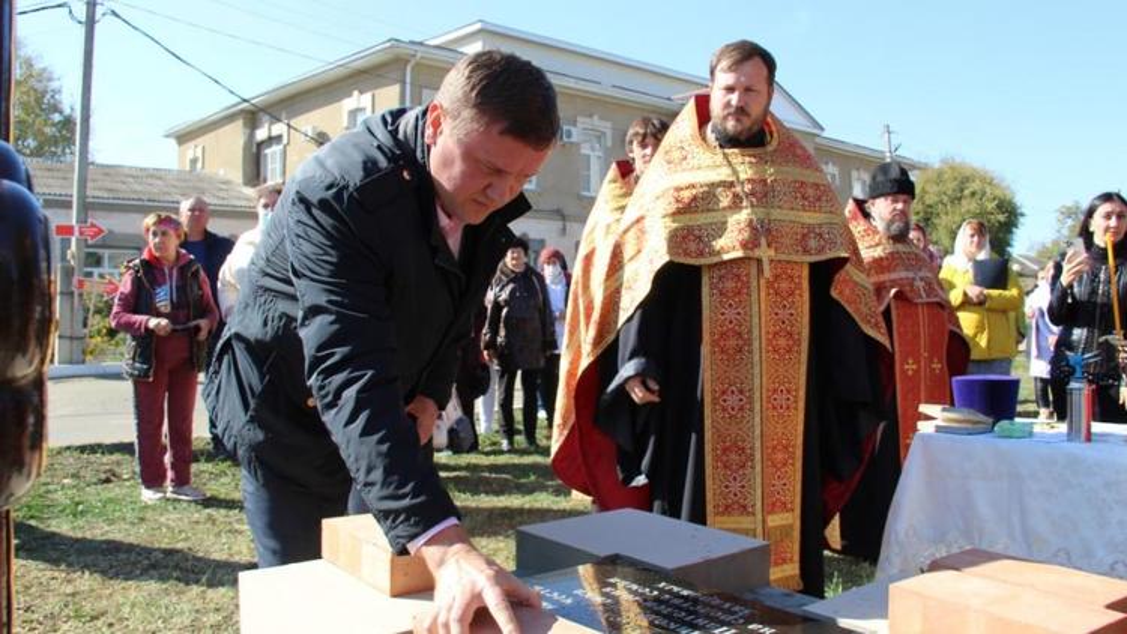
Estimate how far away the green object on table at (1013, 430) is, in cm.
347.8
